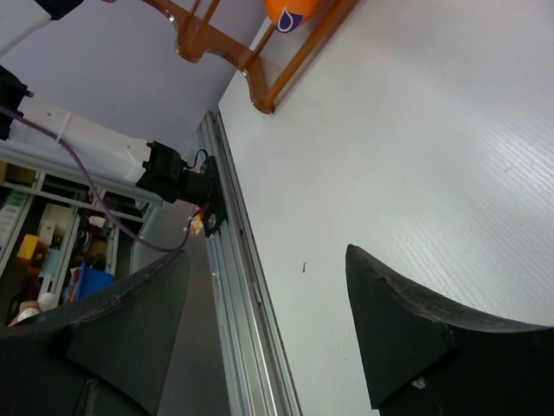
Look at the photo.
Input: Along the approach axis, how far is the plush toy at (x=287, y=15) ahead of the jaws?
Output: Still 0.412 m.
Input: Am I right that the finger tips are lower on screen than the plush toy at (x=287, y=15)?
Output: Yes.
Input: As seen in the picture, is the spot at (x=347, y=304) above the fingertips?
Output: No.
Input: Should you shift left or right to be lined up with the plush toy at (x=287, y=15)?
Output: I'm going with right.
